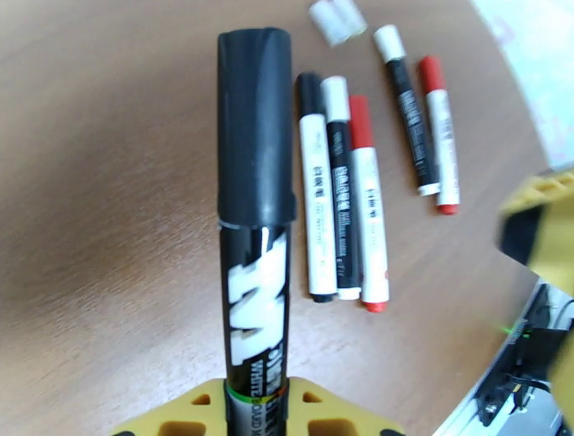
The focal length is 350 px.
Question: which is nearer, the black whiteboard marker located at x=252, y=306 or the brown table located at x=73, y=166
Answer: The black whiteboard marker

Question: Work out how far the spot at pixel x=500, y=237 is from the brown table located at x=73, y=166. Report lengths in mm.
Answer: Approx. 207 millimeters

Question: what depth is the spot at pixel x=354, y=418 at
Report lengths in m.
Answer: Approx. 0.07 meters

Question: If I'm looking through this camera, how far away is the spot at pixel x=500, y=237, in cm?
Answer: Approx. 11 centimeters

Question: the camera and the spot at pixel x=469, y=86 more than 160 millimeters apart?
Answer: Yes

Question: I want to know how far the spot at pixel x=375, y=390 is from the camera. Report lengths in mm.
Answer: Approx. 224 millimeters

